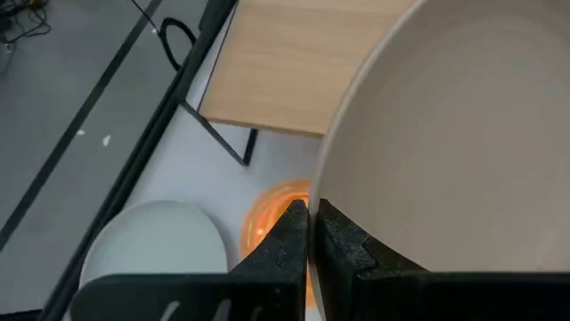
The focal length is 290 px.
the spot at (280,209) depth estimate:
39.4 cm
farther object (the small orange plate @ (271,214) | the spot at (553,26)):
The small orange plate @ (271,214)
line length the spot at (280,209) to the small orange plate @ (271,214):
1.4 cm
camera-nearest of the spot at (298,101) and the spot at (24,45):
The spot at (298,101)
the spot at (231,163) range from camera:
42.8 cm
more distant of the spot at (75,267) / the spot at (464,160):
The spot at (75,267)
